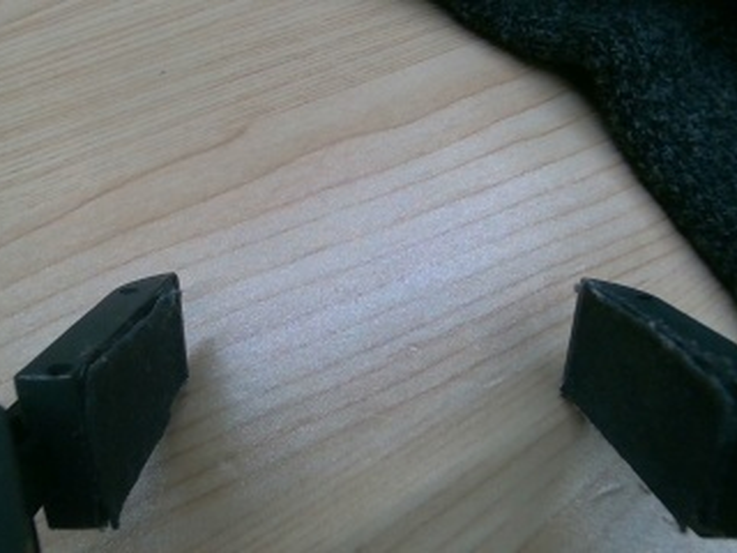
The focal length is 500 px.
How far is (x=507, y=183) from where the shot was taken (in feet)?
0.52

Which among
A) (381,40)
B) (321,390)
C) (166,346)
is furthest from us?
(381,40)

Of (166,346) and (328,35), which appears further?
(328,35)

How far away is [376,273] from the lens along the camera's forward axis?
0.14 metres

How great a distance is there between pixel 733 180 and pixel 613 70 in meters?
0.05

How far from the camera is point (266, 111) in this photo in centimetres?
16.9

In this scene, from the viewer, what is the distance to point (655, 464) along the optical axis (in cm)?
8.2

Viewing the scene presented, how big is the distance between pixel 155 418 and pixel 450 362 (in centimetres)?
7.6

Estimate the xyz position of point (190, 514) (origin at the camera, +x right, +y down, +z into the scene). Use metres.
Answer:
(-0.038, 0.051, 0.104)

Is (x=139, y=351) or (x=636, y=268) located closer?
(x=139, y=351)

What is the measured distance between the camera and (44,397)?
0.200ft

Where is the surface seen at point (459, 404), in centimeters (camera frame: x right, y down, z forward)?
(2.3, 3.3, 13.0)

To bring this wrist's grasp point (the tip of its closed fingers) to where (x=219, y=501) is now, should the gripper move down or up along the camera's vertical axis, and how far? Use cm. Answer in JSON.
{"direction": "down", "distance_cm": 4.3}

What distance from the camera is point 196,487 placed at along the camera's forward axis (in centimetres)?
10.9

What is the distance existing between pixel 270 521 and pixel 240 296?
0.06 metres

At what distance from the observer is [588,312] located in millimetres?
95

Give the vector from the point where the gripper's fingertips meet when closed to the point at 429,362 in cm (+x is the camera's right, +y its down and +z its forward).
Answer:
(1.6, 1.5, 2.0)

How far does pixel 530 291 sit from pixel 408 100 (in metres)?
0.08

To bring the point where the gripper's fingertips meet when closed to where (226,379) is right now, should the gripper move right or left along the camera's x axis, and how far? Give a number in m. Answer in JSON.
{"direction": "left", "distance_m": 0.037}

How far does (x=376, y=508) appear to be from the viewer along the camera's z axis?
0.402 ft

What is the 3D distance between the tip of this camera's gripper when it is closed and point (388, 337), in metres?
0.02

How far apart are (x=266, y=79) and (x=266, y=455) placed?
0.13m

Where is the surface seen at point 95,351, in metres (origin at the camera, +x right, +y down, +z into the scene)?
(-0.039, 0.011, 0.068)

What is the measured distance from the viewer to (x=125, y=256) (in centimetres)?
14.1

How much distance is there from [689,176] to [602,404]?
9.2cm

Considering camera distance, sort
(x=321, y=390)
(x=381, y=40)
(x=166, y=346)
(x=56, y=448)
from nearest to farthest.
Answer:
(x=56, y=448)
(x=166, y=346)
(x=321, y=390)
(x=381, y=40)

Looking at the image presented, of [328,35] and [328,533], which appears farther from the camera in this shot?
[328,35]
